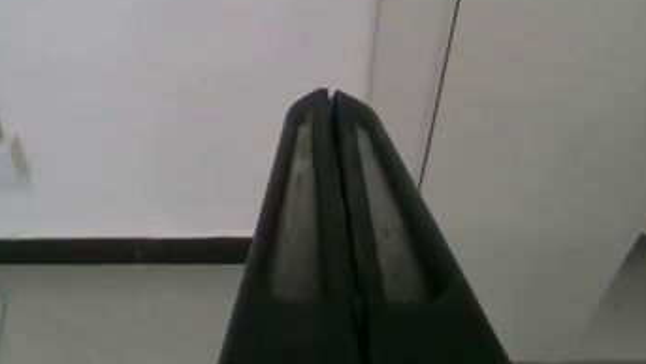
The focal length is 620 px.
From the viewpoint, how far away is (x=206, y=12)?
81.7 centimetres

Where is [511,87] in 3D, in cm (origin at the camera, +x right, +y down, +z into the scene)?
(16.8, -8.6, 56.5)

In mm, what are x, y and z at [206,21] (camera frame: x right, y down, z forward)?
(-164, -221, 828)

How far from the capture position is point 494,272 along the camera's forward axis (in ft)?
2.555

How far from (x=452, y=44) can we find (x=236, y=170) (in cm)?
57.7

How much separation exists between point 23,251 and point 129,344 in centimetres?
27.3

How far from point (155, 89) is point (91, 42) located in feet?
0.379

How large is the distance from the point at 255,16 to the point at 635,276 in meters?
0.754

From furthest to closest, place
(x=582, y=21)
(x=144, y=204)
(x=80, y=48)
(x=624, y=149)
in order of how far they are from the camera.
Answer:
(x=144, y=204) → (x=80, y=48) → (x=624, y=149) → (x=582, y=21)

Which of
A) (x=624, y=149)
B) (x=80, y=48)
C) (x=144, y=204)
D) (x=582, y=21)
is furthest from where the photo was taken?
(x=144, y=204)

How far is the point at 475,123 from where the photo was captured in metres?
0.592

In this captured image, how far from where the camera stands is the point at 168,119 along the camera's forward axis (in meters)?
0.944

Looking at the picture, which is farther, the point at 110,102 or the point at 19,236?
the point at 19,236

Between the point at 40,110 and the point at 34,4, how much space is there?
7.20 inches

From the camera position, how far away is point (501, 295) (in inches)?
32.15

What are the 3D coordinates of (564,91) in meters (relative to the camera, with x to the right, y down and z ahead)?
(0.218, -0.083, 0.574)

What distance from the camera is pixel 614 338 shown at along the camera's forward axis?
998 mm

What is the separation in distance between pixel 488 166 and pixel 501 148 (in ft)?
0.086

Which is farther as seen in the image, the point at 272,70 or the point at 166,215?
the point at 166,215

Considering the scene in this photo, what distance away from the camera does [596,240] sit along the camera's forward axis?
0.745 meters

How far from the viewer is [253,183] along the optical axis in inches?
40.90

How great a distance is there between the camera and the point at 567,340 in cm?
91.6

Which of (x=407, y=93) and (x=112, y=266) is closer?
(x=407, y=93)
